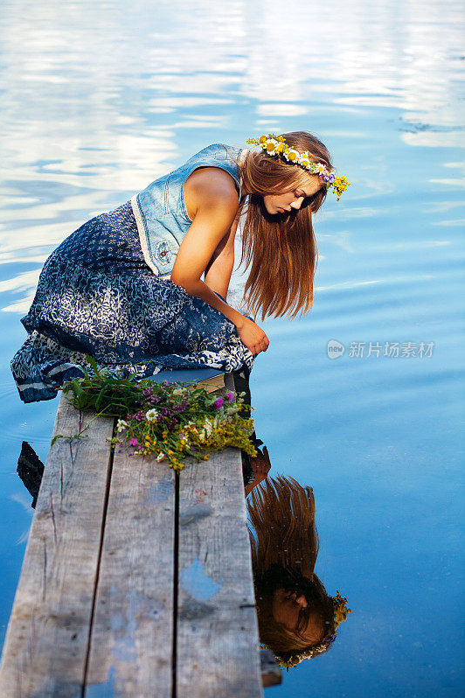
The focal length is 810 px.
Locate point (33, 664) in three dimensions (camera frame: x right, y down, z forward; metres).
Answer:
(-0.50, 0.79, 2.02)

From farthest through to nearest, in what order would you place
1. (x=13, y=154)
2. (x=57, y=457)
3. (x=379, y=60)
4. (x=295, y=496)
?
(x=379, y=60)
(x=13, y=154)
(x=295, y=496)
(x=57, y=457)

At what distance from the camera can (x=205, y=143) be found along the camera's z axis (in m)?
9.23

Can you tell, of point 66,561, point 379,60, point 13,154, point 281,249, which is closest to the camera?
point 66,561

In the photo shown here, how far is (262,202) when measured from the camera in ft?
13.7

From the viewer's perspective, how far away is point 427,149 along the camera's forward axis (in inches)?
384

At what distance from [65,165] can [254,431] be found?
5707mm

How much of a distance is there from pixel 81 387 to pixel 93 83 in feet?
34.5

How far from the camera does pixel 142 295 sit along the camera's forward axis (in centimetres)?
391

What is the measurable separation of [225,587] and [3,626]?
3.31 feet

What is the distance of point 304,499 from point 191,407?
0.81 meters

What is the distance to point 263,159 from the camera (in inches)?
160

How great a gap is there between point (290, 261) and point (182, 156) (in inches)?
192

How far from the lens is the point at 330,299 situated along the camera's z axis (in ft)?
18.9

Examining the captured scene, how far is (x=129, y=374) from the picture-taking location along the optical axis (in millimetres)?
3562

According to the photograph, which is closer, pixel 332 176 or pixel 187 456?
pixel 187 456

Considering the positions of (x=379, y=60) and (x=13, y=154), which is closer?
(x=13, y=154)

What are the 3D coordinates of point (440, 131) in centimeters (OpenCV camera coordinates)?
(275, -286, 1064)

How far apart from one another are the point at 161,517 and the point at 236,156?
6.97 ft

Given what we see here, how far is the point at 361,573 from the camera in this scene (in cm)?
315

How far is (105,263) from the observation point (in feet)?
13.0

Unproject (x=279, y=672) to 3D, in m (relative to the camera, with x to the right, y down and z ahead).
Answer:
(0.12, 0.85, 2.14)
